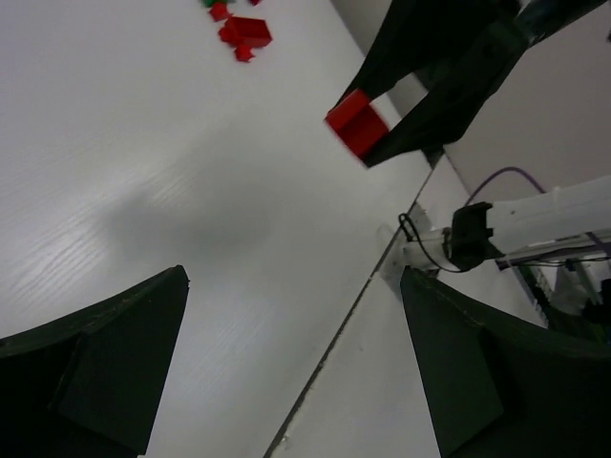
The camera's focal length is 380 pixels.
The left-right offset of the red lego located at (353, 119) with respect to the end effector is 38 millimeters right.
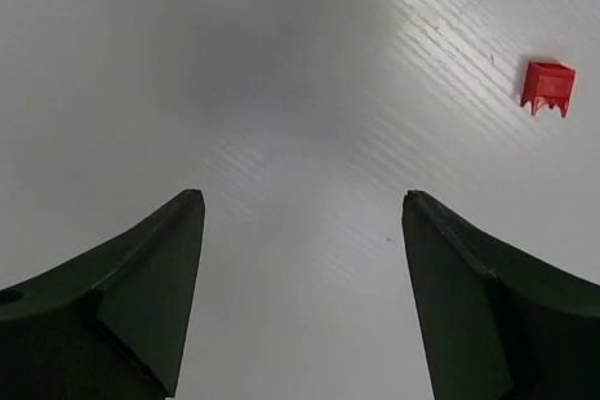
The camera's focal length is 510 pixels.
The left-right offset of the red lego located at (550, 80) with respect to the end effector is 112 millimeters right.
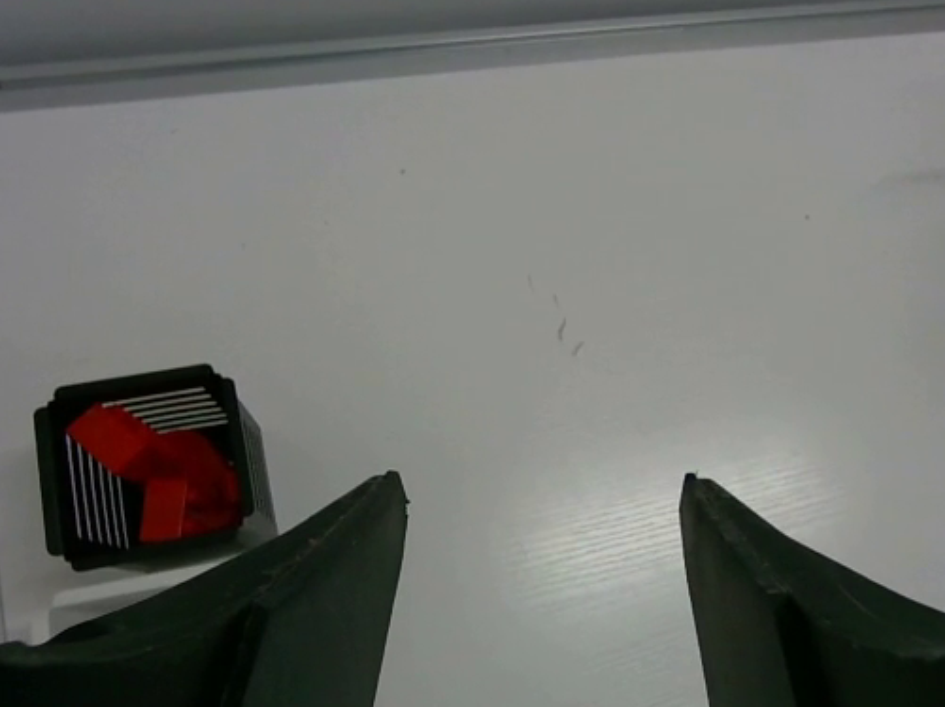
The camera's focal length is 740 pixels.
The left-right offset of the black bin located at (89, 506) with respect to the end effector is 228 millimeters left.
